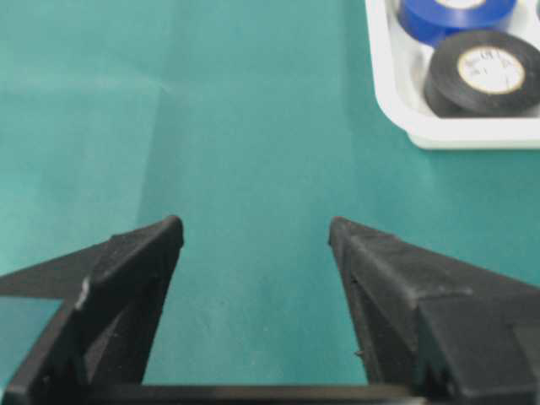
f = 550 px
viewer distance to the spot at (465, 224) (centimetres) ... 28.2
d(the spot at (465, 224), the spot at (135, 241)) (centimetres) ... 20.6
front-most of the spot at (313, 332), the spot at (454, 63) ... spot at (313, 332)
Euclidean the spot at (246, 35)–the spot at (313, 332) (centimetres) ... 21.7
